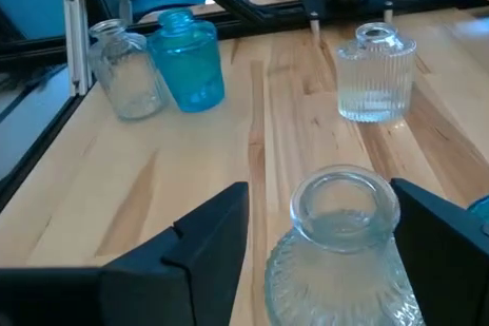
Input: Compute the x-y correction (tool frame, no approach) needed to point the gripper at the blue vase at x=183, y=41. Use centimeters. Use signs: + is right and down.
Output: [-11.2, -2.7]
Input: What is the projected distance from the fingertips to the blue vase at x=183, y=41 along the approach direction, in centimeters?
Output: 24.2
